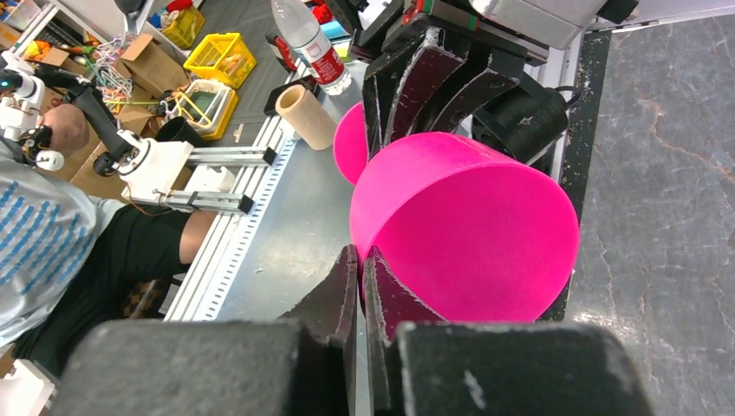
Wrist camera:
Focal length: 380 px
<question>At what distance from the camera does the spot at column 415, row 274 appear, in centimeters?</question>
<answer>18.2 centimeters.</answer>
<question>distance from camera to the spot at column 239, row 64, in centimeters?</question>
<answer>263.8 centimeters.</answer>
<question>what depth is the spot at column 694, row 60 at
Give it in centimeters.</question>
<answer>45.0 centimeters.</answer>
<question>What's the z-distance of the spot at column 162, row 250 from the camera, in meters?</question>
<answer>0.912 meters.</answer>
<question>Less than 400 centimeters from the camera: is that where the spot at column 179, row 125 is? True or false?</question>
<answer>True.</answer>
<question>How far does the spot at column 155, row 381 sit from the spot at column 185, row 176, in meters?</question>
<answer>0.940 meters.</answer>
